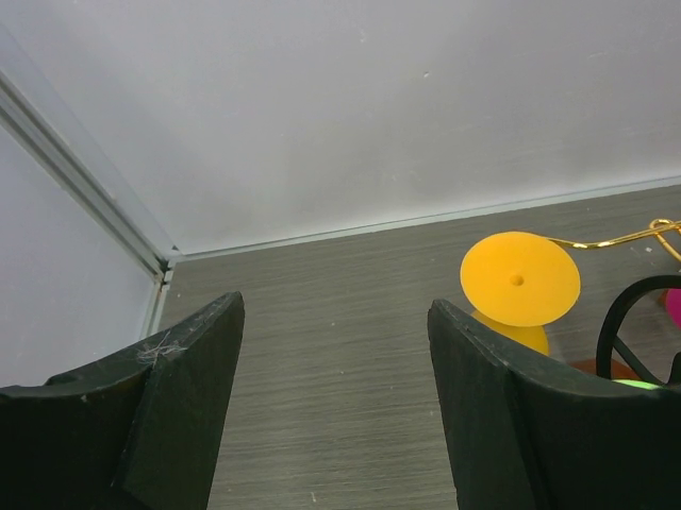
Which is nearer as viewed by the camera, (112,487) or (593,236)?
(112,487)

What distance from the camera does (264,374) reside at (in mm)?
555

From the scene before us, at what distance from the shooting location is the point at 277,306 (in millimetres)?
616

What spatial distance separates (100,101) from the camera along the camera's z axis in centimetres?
50.2

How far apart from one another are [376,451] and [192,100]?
47.0 cm

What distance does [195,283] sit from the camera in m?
0.676

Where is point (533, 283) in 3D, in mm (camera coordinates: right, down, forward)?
(127, 17, 272)

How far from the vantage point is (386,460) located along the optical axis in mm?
463

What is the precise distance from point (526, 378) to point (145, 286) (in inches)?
29.02

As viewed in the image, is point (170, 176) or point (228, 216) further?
point (228, 216)

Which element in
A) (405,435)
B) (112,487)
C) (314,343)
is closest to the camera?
(112,487)

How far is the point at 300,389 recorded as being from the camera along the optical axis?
0.533 metres

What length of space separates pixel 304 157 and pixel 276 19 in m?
0.183

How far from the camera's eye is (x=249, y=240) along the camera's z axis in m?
0.705

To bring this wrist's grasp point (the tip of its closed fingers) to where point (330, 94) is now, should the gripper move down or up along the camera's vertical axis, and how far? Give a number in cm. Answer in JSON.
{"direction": "up", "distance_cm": 21.6}

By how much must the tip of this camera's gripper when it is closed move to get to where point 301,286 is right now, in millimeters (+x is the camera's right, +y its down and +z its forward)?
(-57, 28, 481)

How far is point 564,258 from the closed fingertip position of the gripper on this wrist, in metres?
0.197

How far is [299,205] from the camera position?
65.1cm

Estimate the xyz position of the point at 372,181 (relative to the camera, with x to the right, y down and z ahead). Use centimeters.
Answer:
(4.8, -11.2, 61.8)

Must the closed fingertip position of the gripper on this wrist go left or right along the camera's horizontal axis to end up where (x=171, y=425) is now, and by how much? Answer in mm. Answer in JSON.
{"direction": "left", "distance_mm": 34}

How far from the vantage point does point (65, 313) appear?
21.22 inches

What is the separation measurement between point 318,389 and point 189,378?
45.2cm

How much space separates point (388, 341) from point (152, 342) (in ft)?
1.550

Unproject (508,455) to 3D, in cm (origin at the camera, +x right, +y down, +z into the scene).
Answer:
(3.2, 3.8, 8.0)

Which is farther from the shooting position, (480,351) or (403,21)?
(403,21)

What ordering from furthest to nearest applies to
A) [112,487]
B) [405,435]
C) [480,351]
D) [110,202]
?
[110,202], [405,435], [480,351], [112,487]

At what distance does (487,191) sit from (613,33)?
24.7 cm
